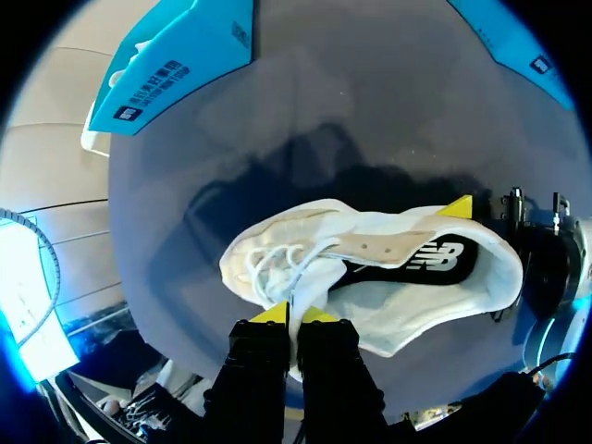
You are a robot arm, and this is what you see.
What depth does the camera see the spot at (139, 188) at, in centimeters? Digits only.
33.1
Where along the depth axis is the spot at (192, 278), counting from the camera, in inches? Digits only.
11.8
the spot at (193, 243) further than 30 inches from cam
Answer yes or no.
no
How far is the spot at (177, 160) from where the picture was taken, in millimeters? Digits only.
277
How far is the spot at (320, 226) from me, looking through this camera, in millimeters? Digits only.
157
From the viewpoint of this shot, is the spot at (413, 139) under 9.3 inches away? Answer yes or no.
yes
